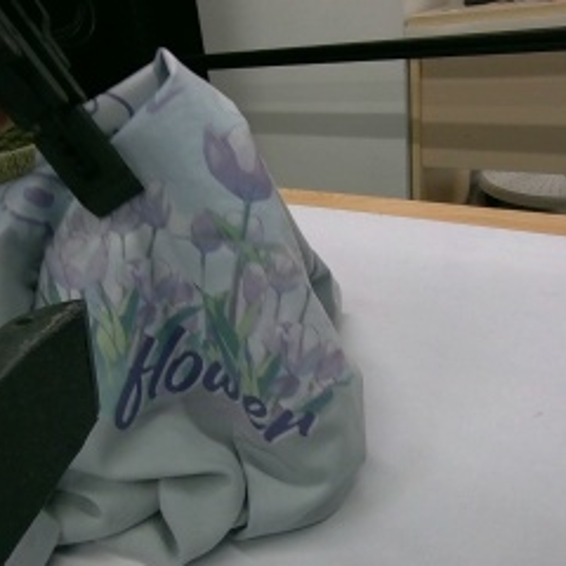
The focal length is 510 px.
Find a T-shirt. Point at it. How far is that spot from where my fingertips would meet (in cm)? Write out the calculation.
Where the fingertips would meet: at (336, 322), depth ≈ 11.2 cm
T-shirt: at (211, 343), depth ≈ 20.4 cm
Ahead = object depth − fingertip depth = 20.4 − 11.2 = 9.2 cm
Right of the fingertips ≈ -4.2 cm
Down from the fingertips ≈ 1.5 cm
Total distance = √(ahead² + right² + down²) = √(9.2² + (-4.2)² + 1.5²) = 10.2 cm
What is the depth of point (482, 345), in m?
0.312
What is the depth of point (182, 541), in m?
0.204
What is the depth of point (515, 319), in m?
0.330
